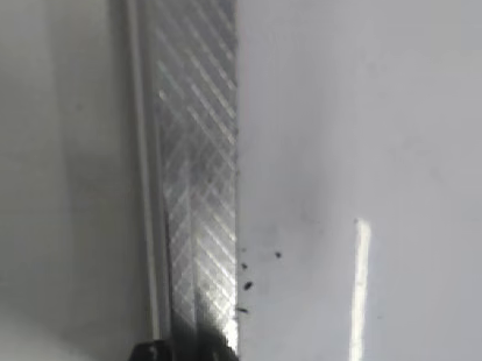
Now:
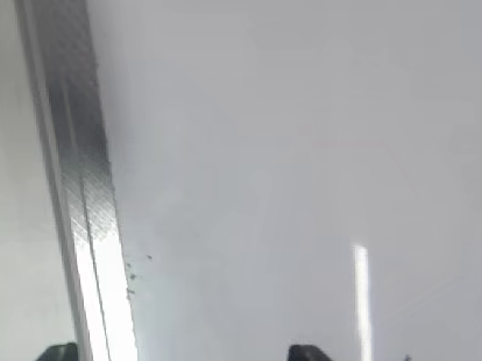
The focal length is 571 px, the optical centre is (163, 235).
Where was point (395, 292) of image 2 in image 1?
out of view
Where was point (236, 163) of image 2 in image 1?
[429, 103]
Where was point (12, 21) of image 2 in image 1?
out of view
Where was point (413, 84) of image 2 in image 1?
out of view
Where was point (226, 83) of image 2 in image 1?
out of view
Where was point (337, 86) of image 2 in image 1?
out of view
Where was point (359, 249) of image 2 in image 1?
out of view
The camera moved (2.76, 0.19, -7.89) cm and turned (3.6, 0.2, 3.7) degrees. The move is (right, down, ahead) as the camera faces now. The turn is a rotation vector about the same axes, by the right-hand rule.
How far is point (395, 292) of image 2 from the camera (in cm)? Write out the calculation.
Same point in image 1: out of view, so can't triangulate
Depth by eye ≈ 24.0 cm
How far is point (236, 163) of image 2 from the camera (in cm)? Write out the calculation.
Same point in image 1: (429, 103)
Lens distortion: small
Without the rotation = (429, 103) rotated by (-3.6, -0.2, -3.7) degrees = (415, 124)
Disparity in x = 415 - 236 = 179 px
Pixels from centre = 415 - 163 = 252 px
Depth = (focal length * move right - pixels from centre * move ahead) / disparity = (571 * 2.76 - 252 * (-7.89)) / 179 = (1575.96 - (-1988.28)) / 179 = 3564.24 / 179 = 19.9 cm
